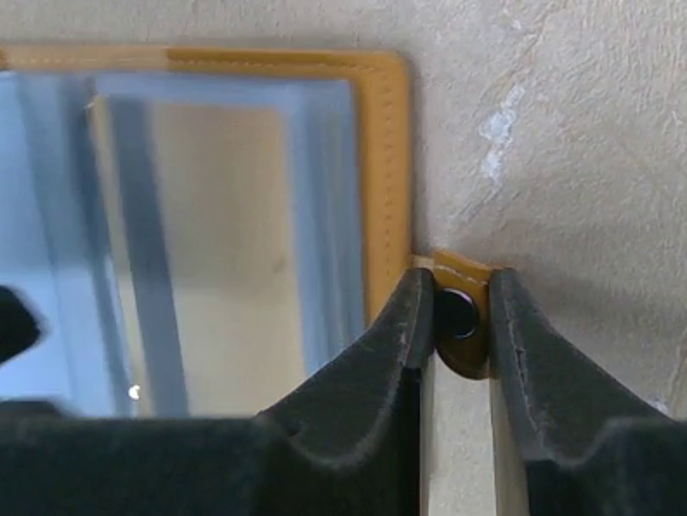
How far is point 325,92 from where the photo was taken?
15.5 cm

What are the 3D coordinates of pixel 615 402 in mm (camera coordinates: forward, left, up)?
(80, -30, -16)

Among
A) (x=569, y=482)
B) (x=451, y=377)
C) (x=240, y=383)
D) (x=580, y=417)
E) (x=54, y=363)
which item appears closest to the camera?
(x=569, y=482)

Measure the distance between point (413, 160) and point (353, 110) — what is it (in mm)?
16

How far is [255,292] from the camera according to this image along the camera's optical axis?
0.179m

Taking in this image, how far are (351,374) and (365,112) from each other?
0.244 ft

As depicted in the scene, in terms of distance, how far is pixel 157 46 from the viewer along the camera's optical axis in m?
0.176

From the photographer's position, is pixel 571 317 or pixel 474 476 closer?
pixel 571 317

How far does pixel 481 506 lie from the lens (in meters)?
0.176

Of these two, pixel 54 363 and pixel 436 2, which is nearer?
pixel 436 2

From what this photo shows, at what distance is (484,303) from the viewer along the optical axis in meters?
0.147

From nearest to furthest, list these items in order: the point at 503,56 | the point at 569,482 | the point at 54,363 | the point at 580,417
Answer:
the point at 569,482, the point at 580,417, the point at 503,56, the point at 54,363

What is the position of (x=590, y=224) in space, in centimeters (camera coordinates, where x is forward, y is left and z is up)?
(14.1, -4.8, 0.6)

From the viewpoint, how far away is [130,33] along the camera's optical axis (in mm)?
179

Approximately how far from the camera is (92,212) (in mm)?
196

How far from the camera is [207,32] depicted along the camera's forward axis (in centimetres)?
16.9

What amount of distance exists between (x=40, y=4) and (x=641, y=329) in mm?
157

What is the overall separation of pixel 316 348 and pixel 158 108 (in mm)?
65

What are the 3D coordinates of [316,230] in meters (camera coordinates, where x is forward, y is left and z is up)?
(0.167, 0.005, 0.006)

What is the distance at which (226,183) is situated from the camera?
0.570 feet

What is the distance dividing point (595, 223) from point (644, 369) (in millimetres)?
32

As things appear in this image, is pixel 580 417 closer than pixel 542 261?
Yes
